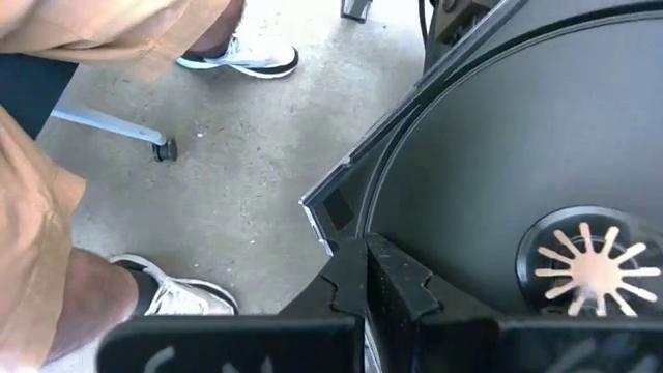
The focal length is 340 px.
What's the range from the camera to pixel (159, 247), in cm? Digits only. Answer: 69.7
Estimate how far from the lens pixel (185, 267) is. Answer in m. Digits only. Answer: 0.707
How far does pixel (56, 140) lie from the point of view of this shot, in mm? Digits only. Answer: 671
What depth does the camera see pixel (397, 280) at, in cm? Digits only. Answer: 7.3
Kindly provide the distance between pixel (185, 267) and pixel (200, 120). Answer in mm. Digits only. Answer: 318
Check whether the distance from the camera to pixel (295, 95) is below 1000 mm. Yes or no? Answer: yes
